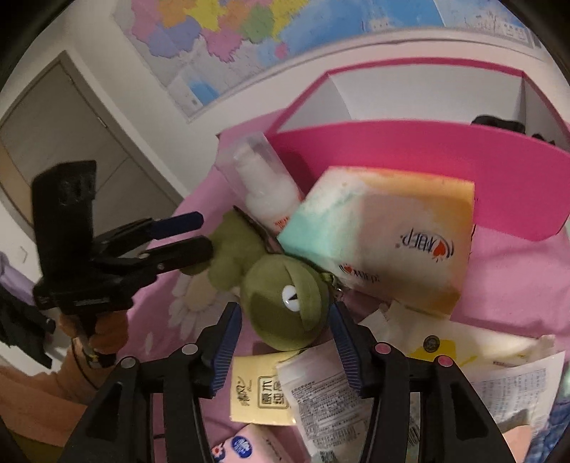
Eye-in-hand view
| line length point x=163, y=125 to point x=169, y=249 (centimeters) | 93.8 |
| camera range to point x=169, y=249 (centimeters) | 13.1 |
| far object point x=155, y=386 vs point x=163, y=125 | point x=163, y=125 |
